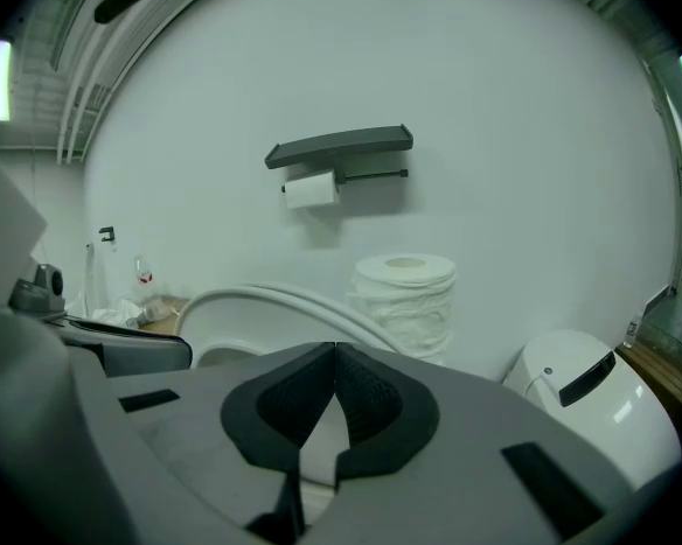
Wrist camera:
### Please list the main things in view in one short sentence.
A grey gripper, a dark wall shelf with a paper roll holder, a large stack of white paper rolls, a white toilet and a white rounded object with a black panel are in view.

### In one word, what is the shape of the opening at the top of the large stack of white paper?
Round

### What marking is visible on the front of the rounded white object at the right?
A dark, elongated panel

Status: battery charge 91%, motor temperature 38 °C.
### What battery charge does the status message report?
91%

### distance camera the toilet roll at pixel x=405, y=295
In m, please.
~0.142 m

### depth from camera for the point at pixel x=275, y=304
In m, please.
~0.145 m

